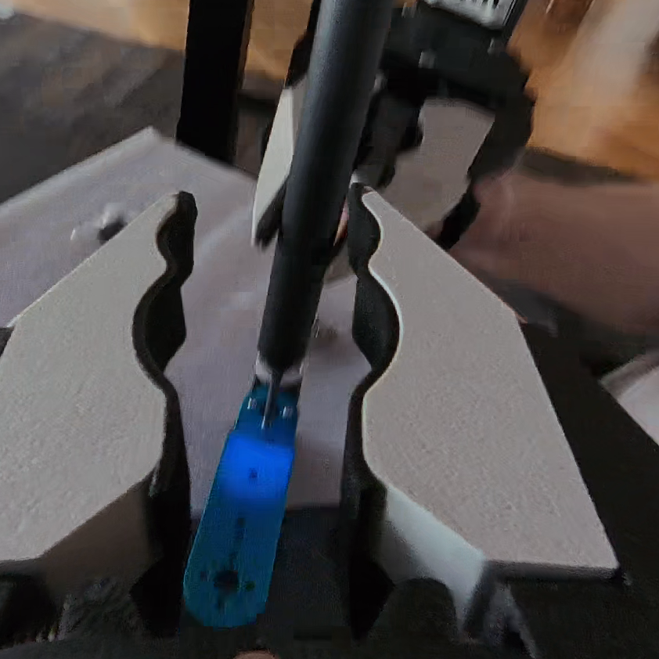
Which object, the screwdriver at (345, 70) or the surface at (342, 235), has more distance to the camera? the surface at (342, 235)
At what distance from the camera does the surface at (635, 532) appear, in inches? approximately 2.8 inches
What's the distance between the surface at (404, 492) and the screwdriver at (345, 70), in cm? approximately 10.3 centimetres
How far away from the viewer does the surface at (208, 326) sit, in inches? approximately 13.2 inches
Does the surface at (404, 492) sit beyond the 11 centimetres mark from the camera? nope
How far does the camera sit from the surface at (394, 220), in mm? approximately 119 millimetres
